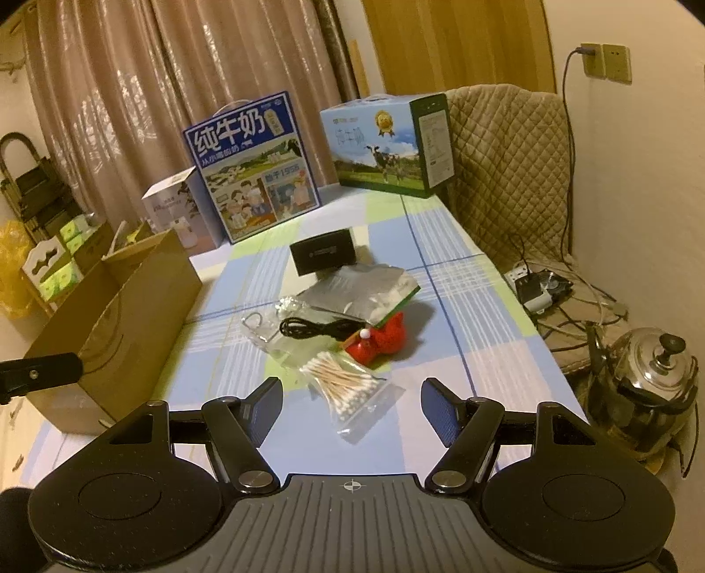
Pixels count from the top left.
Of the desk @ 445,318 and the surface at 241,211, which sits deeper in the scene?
The surface at 241,211
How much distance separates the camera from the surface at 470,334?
34.6 centimeters
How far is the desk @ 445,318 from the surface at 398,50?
67.2 centimeters
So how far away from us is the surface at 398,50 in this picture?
61.5 centimeters
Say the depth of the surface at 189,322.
50.3 centimeters
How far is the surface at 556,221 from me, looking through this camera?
81.8 centimeters
